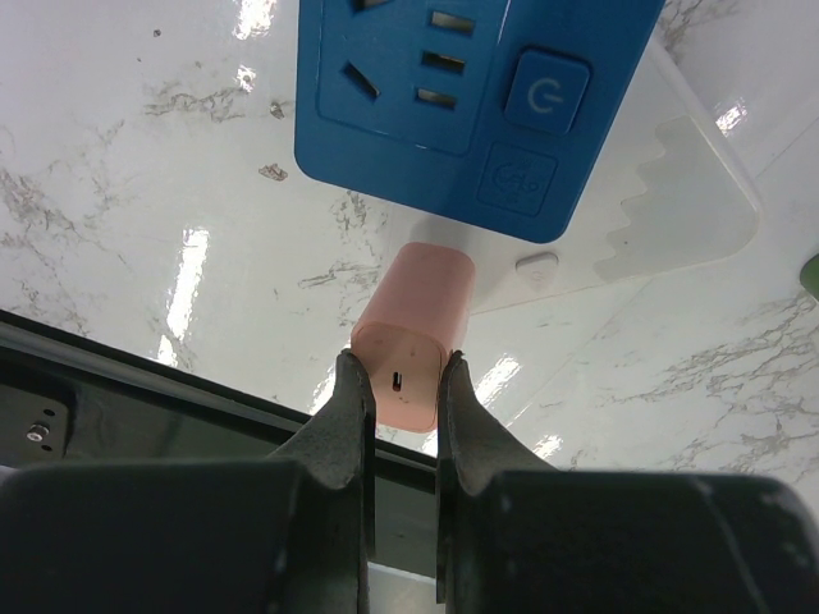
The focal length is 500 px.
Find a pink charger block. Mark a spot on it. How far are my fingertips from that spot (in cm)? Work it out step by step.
Where the fingertips would meet: pixel (411, 371), depth ≈ 14.9 cm
Pink charger block: pixel (407, 333), depth ≈ 13.0 cm
Forward = object depth − fingertip depth = 13.0 − 14.9 = -1.9 cm
Right of the fingertips ≈ -0.1 cm
Down from the fingertips ≈ -1.2 cm
Total distance = √(forward² + right² + down²) = √((-1.9)² + (-0.1)² + (-1.2)²) = 2.2 cm
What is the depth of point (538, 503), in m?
0.042
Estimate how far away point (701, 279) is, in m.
0.224
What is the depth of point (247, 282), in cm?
23.5
